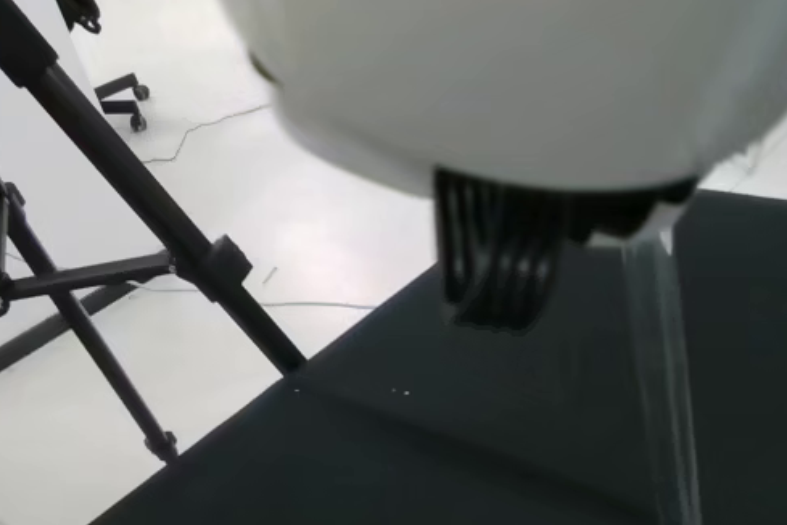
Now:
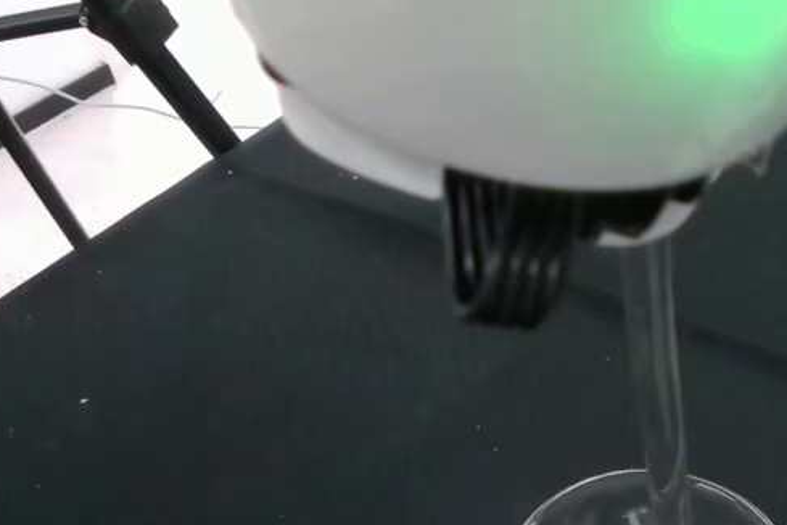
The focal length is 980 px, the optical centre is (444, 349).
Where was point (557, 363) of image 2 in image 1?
out of view
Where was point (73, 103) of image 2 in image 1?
[136, 287]
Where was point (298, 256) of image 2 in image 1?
[361, 472]
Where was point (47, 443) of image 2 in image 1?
out of view
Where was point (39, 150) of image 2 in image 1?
[106, 332]
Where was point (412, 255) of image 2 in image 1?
[462, 468]
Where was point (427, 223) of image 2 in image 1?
[474, 437]
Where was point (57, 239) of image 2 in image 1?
[122, 416]
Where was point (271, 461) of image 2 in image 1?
out of view
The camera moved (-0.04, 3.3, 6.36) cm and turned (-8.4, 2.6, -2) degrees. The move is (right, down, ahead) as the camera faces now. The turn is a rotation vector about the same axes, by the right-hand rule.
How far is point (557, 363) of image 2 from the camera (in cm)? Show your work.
In image 1: out of view, so can't triangulate
Depth by eye ≈ 41.9 cm
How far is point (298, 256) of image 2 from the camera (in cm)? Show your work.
In image 1: (361, 472)
Lens distortion: small
With the camera's turn undone = (361, 472) rotated by (8.4, -2.6, 2) degrees = (315, 324)
Disparity in y = 324 - 256 = 68 px
Pixels from centre = 324 - 349 = -25 px
Depth = (focal length * move down - pixels from centre * move ahead) / disparity = (980 * 3.3 - (-25) * 6.36) / 68 = (3234 - (-159)) / 68 = 3393 / 68 = 49.9 cm
